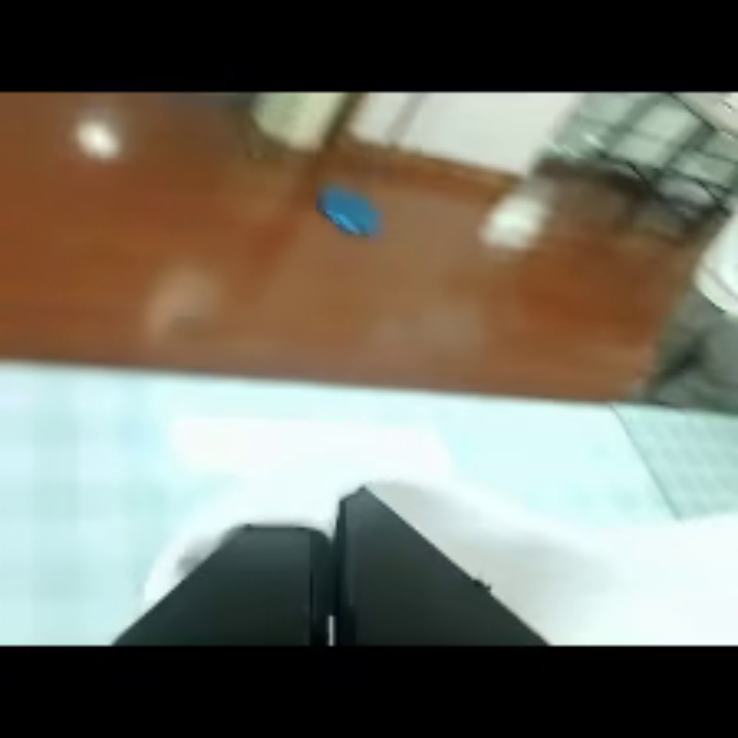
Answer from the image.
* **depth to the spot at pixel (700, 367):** 57 in
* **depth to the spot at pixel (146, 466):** 29 in
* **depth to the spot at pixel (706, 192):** 174 in
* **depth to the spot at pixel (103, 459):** 28 in
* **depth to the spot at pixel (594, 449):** 41 in
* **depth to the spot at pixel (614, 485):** 40 in
